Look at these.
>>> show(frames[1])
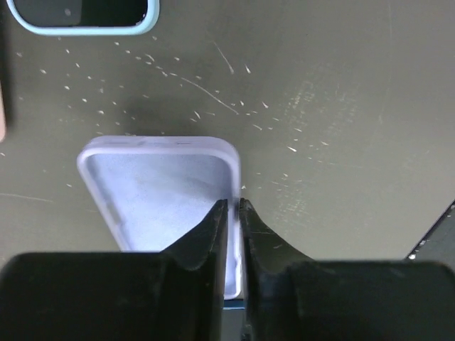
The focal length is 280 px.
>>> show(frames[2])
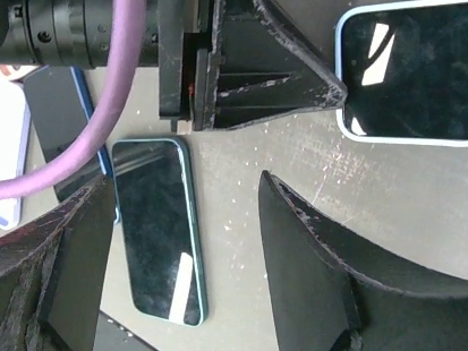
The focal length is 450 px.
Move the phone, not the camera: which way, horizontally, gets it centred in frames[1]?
right
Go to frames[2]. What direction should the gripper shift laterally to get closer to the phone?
right
